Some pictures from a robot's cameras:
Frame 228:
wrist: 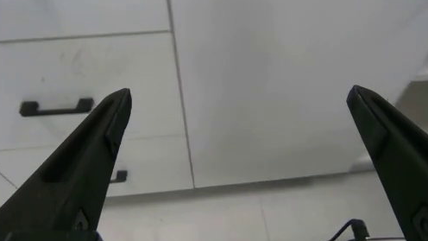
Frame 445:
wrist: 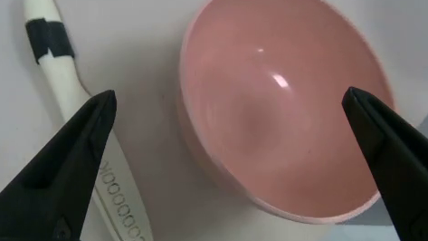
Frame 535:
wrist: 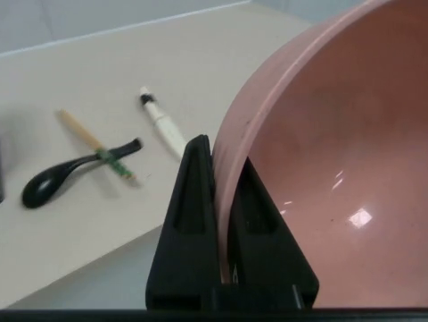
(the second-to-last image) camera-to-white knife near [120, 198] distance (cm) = 18.0
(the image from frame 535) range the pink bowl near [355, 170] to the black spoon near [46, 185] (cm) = 32.2
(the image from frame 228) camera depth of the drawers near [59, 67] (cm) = 38.5
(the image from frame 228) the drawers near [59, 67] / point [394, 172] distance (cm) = 41.0
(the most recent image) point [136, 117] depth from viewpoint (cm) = 47.6
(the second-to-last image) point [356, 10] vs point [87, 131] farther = point [356, 10]
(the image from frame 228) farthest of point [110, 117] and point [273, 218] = point [273, 218]
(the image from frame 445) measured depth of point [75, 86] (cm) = 18.9
